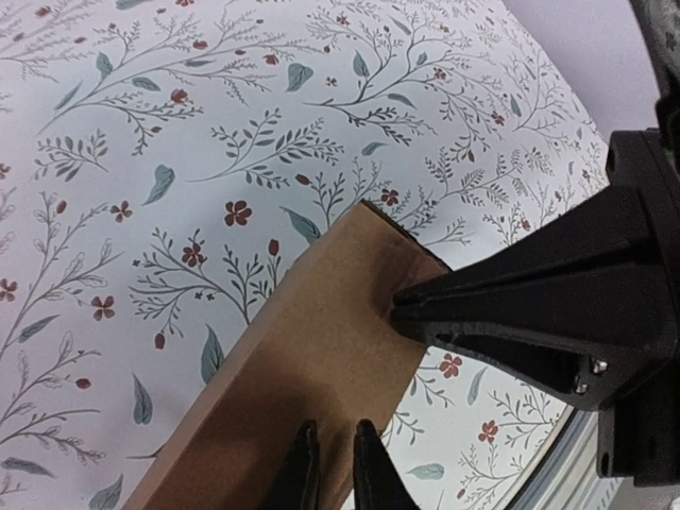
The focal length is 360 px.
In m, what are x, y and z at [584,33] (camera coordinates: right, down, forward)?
(0.405, -0.352, 0.420)

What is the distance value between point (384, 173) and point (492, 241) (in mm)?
106

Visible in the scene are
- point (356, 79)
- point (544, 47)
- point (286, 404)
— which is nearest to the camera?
point (286, 404)

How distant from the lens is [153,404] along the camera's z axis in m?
0.16

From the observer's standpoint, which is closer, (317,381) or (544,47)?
(317,381)

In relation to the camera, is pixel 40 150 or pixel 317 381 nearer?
pixel 317 381

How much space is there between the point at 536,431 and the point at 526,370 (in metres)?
0.20

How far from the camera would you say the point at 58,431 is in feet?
0.44

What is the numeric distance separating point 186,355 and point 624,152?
20.5cm

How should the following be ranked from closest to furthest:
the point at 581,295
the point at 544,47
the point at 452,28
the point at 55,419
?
the point at 581,295 → the point at 55,419 → the point at 452,28 → the point at 544,47

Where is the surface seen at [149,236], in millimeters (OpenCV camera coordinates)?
(-104, -7, 182)

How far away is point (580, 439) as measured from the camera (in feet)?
0.85

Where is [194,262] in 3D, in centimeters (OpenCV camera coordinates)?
(-7.7, 0.7, 18.8)

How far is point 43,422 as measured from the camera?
13.2 cm

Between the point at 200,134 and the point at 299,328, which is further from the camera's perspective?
the point at 200,134

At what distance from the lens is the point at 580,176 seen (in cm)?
36.9

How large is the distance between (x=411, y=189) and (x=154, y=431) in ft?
0.74

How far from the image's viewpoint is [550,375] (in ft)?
0.33

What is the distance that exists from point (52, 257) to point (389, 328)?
18.0cm

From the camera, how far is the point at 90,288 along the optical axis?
163 millimetres

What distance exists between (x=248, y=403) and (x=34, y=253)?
16.0 cm

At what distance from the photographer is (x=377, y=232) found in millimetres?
126

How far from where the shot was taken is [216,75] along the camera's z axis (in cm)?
22.5
